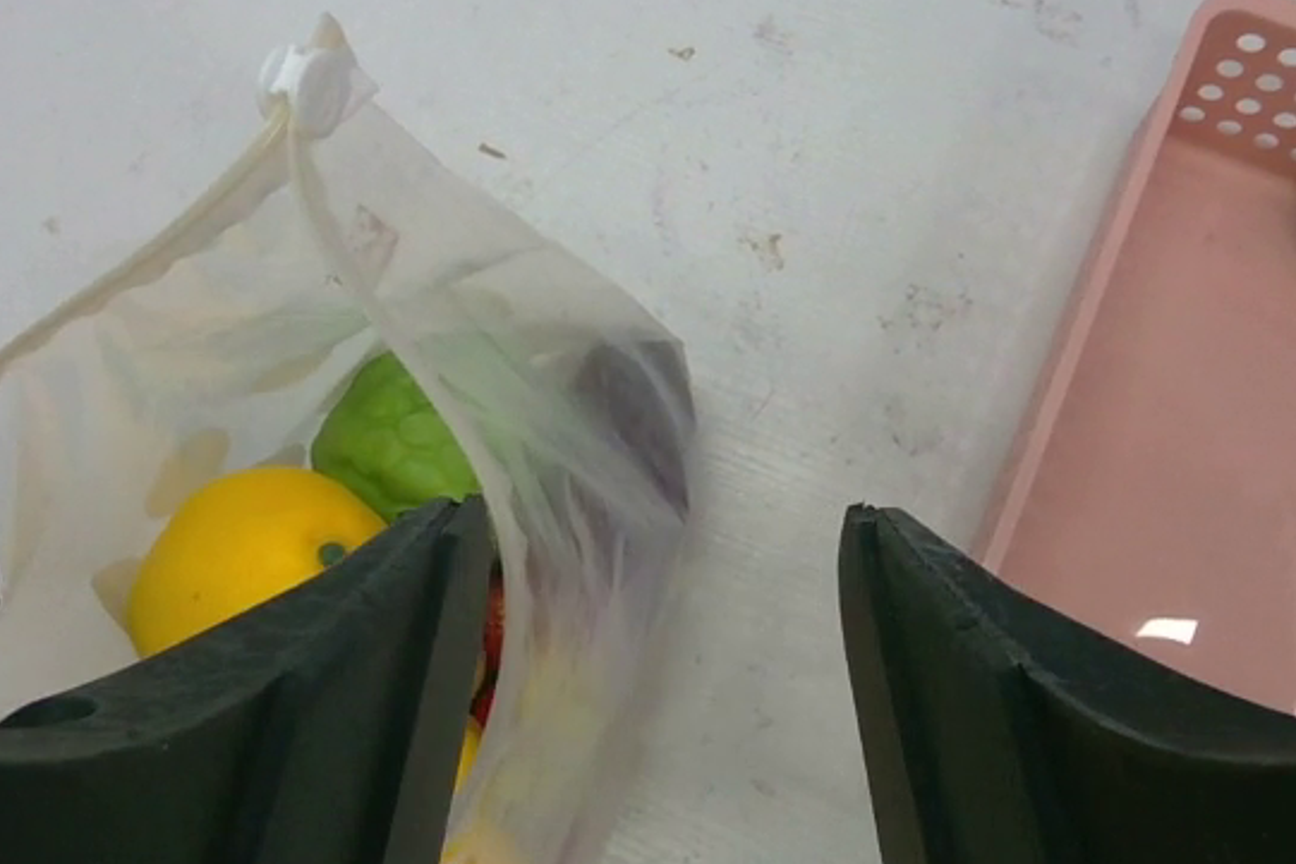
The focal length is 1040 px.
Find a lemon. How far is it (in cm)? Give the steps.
Position in the image: (274, 522)
Endpoints: (130, 594), (344, 487)
Size in the image = sqrt((344 - 130)^2 + (594 - 487)^2) = 239 px
Physical size: about 5.7 cm
Depth = focal length * physical size / size in the image = 1040 * 5.7 / 239 = 24.8 cm
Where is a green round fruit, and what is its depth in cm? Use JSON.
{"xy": [386, 451], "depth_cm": 28.7}
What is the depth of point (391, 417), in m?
0.290
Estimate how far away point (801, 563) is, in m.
0.398
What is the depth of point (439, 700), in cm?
12.2
